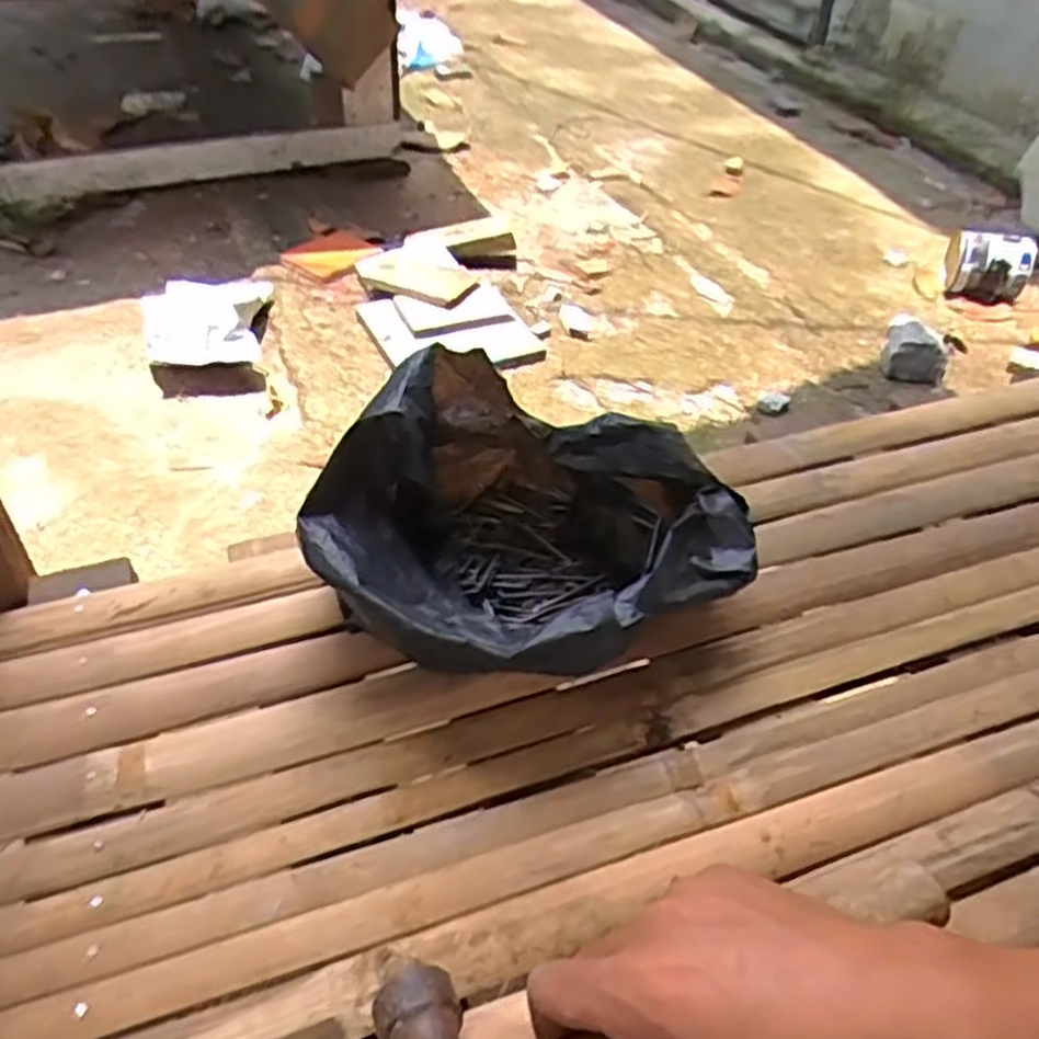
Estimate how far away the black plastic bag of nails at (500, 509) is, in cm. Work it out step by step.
Opposite edges: (296, 521), (752, 521)
Real size ≈ 22.4 cm
Apparent size = 752 - 296 = 456 px
Focal length ≈ 870 px
Depth = focal length × real size / apparent size = 870 × 22.4 / 456 = 42.7 cm
